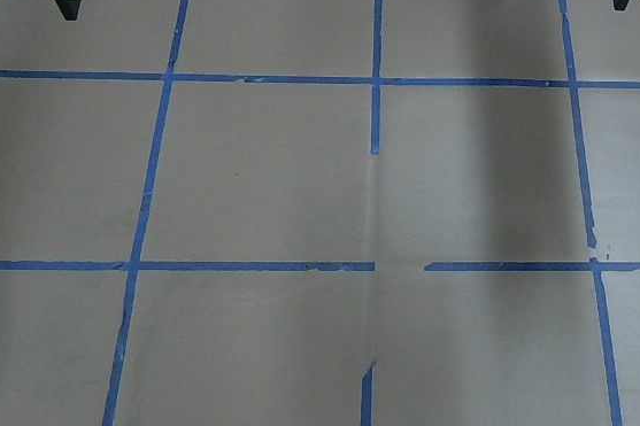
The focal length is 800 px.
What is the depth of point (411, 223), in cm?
88.0
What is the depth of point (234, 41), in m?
0.991
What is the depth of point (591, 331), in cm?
82.9
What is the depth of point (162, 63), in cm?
97.1
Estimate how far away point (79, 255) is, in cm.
84.3
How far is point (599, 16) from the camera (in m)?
1.037
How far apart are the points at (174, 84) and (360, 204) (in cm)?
27.5
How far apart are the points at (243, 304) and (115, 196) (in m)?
0.192
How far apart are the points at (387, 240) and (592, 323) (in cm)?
23.2
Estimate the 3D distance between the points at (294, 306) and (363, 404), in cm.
12.5
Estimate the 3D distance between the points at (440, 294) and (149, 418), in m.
0.307
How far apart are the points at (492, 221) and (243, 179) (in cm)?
28.4
